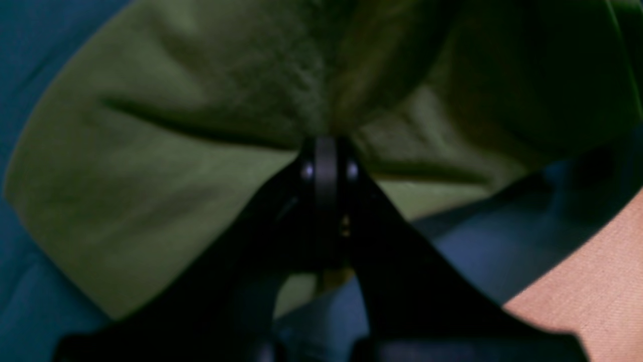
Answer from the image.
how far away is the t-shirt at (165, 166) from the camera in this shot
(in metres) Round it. 0.12
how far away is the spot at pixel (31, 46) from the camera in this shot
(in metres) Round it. 0.12
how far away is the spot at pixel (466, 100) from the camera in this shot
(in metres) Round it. 0.11
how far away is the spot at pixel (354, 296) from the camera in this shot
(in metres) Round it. 0.12
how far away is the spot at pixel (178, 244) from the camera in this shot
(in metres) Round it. 0.12
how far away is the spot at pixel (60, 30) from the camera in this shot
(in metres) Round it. 0.12
